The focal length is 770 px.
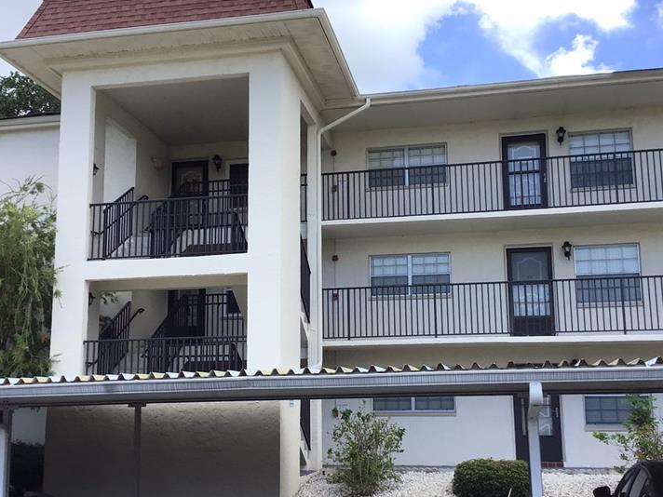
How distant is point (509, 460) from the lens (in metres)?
14.6

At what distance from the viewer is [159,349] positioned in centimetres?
1422

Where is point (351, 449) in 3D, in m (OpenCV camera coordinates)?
(0.35, 3.49, 13.30)

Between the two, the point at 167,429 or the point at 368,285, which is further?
the point at 368,285

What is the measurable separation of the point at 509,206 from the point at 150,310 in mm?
8194

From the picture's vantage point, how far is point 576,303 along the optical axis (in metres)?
16.7

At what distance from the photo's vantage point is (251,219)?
1305 centimetres

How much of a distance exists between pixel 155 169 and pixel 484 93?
732cm

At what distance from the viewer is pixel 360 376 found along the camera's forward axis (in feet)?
25.4

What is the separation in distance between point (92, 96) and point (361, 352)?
306 inches

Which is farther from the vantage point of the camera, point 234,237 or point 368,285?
point 368,285

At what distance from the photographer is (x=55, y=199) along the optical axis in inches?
621

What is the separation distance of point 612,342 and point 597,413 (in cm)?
173

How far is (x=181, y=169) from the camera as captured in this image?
17985 millimetres

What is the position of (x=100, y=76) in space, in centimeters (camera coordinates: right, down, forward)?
(-416, -308, 1396)

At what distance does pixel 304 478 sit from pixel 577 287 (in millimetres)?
7254

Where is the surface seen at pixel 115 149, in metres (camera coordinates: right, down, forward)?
(-4.80, -2.19, 17.15)

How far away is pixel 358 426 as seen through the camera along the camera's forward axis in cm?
1343

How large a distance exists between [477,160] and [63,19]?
9.33 meters

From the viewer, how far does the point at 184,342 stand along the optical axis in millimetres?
14142
